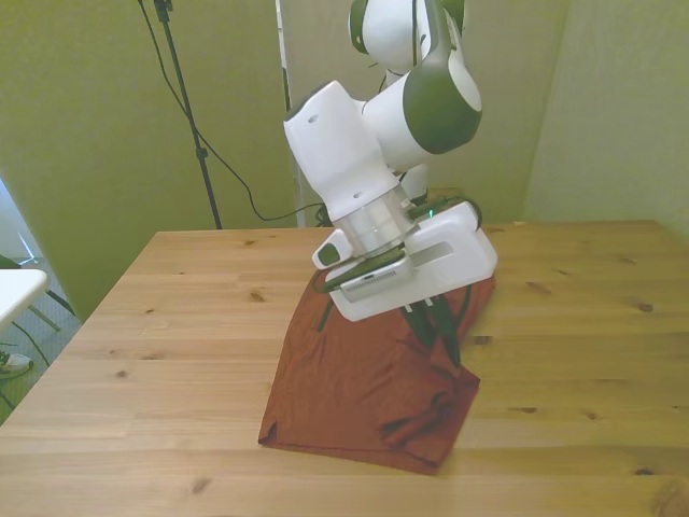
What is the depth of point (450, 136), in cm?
43.8
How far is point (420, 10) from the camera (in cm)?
53.3
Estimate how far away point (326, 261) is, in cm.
49.2
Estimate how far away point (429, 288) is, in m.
0.46
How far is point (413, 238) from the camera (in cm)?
44.7
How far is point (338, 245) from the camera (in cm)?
47.1
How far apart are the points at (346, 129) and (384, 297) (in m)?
0.19
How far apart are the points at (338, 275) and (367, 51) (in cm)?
35.7
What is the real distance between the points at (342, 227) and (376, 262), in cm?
5.3
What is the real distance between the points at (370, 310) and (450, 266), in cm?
11.8
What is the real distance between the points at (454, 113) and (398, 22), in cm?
21.5
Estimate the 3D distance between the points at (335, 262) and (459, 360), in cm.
18.5
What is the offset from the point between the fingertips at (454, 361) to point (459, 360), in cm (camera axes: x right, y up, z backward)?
0.2, 0.4, 1.1
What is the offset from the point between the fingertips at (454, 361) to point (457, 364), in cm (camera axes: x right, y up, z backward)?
-0.1, -0.1, 1.3
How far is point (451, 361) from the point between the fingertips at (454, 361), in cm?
1.4
